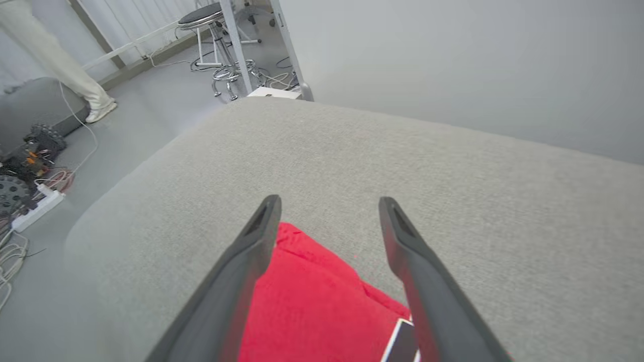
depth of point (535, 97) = 442 millimeters
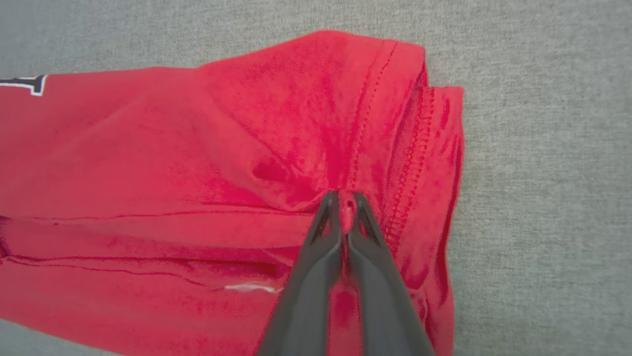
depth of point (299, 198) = 127 millimeters
